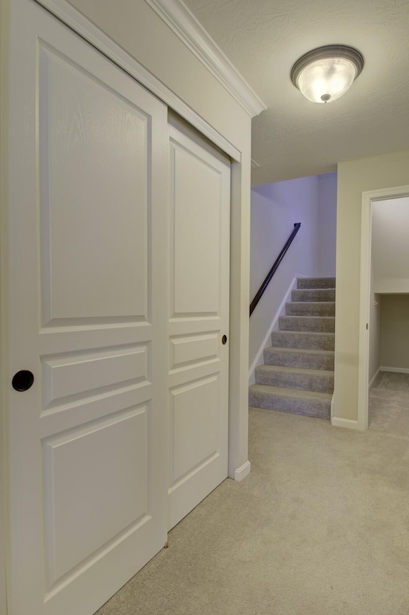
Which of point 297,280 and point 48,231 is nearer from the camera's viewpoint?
point 48,231

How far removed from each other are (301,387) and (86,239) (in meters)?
2.87

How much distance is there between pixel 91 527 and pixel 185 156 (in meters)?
1.62

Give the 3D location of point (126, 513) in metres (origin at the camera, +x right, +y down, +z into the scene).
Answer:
(-0.30, 0.81, 1.32)

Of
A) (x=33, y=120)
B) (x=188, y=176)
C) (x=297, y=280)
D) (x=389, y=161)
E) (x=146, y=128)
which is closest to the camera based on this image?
(x=33, y=120)

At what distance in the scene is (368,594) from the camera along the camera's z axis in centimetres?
123

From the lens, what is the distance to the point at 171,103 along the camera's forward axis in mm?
1495

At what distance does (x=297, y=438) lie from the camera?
267cm

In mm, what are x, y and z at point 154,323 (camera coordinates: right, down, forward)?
(-208, 68, 1437)

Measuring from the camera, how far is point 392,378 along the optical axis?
4.61m

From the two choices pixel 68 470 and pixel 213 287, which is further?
pixel 213 287

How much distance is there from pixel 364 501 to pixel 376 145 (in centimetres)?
253

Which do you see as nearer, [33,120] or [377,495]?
[33,120]

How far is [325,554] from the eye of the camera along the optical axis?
145 centimetres

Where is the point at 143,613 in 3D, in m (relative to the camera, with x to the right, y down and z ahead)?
(-0.21, 1.09, 1.20)

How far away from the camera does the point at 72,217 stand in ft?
3.63

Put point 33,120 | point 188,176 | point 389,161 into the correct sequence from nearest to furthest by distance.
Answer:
point 33,120 → point 188,176 → point 389,161

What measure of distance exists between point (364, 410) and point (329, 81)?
97.3 inches

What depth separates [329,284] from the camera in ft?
15.5

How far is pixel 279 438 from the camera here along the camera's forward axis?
2.66m

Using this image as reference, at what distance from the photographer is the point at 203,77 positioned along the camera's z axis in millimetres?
1688

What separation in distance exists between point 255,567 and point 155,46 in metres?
2.23

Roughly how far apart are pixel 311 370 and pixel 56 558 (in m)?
2.97
